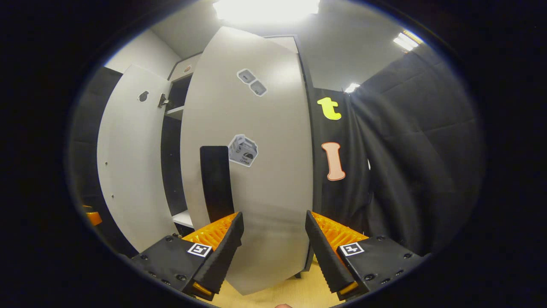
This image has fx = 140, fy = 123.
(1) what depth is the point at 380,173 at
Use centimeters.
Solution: Approx. 70.7 cm
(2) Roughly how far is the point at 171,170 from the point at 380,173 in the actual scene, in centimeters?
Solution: Approx. 116.0 cm
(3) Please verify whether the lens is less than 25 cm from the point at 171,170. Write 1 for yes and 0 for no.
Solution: 0
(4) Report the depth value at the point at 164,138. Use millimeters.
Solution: Approx. 386 mm
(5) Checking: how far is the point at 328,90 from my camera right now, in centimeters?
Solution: Approx. 107.9 cm
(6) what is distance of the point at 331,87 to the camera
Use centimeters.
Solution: Approx. 107.7 cm
